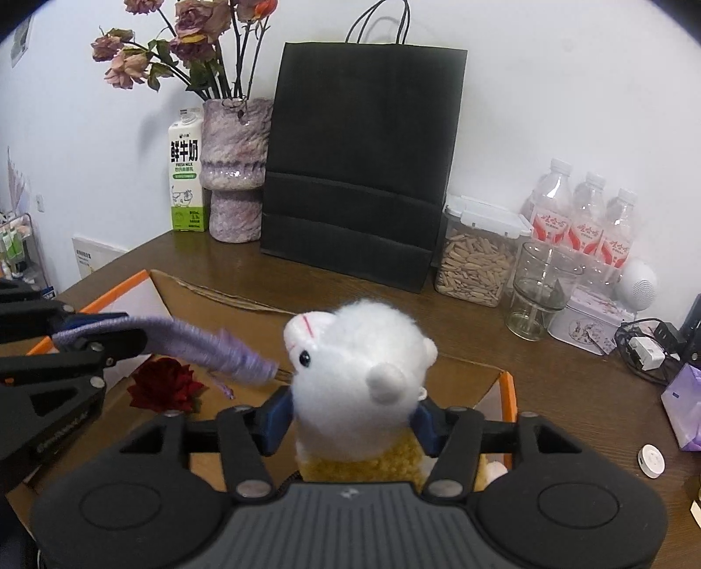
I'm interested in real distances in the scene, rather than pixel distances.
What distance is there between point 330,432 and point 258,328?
167 millimetres

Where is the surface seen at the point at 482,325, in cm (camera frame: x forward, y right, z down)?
(39.9, 16.9, 1.2)

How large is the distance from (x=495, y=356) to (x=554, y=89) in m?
0.407

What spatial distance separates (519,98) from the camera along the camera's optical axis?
0.354 m

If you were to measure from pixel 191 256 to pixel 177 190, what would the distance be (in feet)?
0.516

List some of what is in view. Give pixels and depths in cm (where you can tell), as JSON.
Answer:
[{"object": "white llama plush", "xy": [355, 363], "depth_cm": 10.9}, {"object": "glass", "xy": [539, 293]}, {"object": "red rose", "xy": [164, 388], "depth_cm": 21.9}, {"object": "seed jar", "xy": [476, 263], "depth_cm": 40.7}]

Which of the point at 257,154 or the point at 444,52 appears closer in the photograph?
the point at 444,52

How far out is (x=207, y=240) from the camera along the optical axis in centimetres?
52.3

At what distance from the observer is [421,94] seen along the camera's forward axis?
31.5 centimetres

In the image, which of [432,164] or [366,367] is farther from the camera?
[432,164]

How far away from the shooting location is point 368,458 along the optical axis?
12.3 cm

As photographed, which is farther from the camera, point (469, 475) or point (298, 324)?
point (298, 324)

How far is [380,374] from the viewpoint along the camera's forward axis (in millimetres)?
104

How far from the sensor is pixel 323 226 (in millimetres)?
445

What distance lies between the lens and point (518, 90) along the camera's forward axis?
0.349 m

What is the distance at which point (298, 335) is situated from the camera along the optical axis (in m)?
0.130

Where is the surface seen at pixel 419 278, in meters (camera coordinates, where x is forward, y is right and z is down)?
(0.433, 0.091, -0.052)

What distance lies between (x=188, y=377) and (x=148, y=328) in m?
0.095
